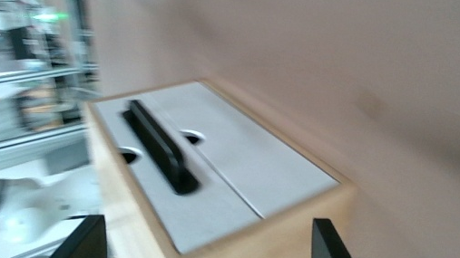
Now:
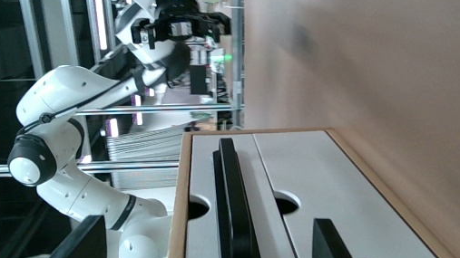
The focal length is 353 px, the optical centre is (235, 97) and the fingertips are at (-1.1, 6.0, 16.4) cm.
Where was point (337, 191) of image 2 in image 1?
[223, 122]
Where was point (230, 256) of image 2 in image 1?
[176, 176]
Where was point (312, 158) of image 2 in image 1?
[197, 103]
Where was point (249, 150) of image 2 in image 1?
[149, 106]
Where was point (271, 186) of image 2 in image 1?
[178, 128]
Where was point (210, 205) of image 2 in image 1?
[140, 151]
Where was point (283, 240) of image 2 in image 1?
[201, 160]
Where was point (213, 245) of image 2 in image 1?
[156, 175]
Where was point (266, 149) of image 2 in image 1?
[162, 103]
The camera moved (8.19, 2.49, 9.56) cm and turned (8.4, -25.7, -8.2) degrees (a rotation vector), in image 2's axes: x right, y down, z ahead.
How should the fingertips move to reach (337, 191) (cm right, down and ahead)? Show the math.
In image 1: (223, 122)
Lens distortion: small
Corrected for the turn = (223, 122) rotated by (-8.4, 25.7, 8.2) degrees = (384, 191)
Shift in x = 384 - 337 = 47 px
Pixels from centre = 384 - 235 = 149 px
Depth = (focal length * move right - pixels from centre * move ahead) / shift = (353 * 8.19 - 149 * 9.56) / 47 = (2891.07 - 1424.44) / 47 = 1466.63 / 47 = 31.2 cm
Right of the camera ~ 9.2 cm
Down from the camera ~ 8.4 cm
From the fingertips = (right, down, depth) - fingertips = (9.2, 8.4, 31.2) - (-1.1, 6.0, 16.4) = (10.3, 2.4, 14.8) cm
Would the fingertips close on that exact spot? no
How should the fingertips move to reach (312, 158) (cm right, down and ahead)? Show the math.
In image 1: (197, 103)
Lens distortion: small
Corrected for the turn = (197, 103) rotated by (-8.4, 25.7, 8.2) degrees = (356, 164)
Shift in x = 356 - 312 = 44 px
Pixels from centre = 356 - 235 = 121 px
Depth = (focal length * move right - pixels from centre * move ahead) / shift = (353 * 8.19 - 121 * 9.56) / 44 = (2891.07 - 1156.76) / 44 = 1734.31 / 44 = 39.4 cm
Right of the camera = (x - centre x) * depth / focal length = (312 - 235) * 39.4 / 353 = 8.6 cm
Down from the camera = (y - centre y) * depth / focal length = (158 - 97) * 39.4 / 353 = 6.8 cm
From the fingertips = (right, down, depth) - fingertips = (8.6, 6.8, 39.4) - (-1.1, 6.0, 16.4) = (9.7, 0.8, 23.0) cm
Would the fingertips close on that exact spot? no
